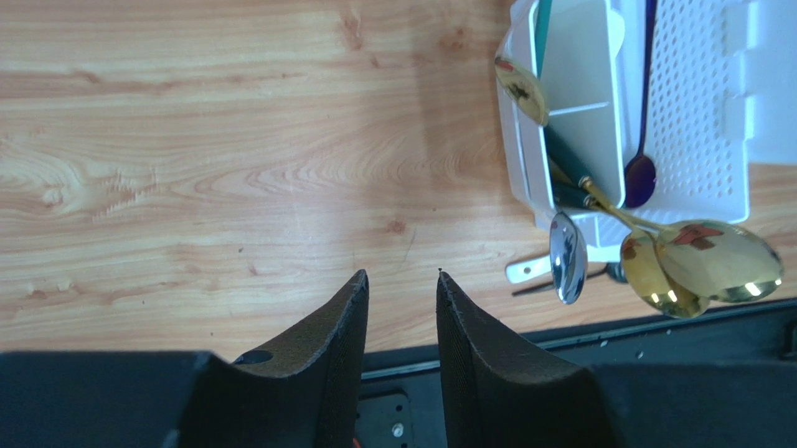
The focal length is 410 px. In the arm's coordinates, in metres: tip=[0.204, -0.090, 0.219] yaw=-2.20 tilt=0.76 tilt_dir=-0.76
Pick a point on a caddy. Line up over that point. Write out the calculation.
Caddy: pixel (697, 102)
Spot straight below the gripper: (375, 218)
Error right in the image ≈ 0.250 m
Error up in the image ≈ 0.098 m
Image right, in the arm's axes = (cos(yaw), sin(yaw)) = (cos(-2.20), sin(-2.20)) = (-0.589, -0.808)
Image up, in the arm's axes = (-sin(yaw), cos(yaw)) = (0.808, -0.589)
Move = error right × image right + error up × image up = 0.250 × (-0.589, -0.808) + 0.098 × (0.808, -0.589) = (-0.068, -0.260) m
New position = tip + move = (0.204, -0.090) + (-0.068, -0.260) = (0.136, -0.350) m
Length of the move = √((-0.068)² + (-0.260)²) = 0.269 m
Lined up before moving (within 0.02 m)? 0.269 ≥ 0.02, so no
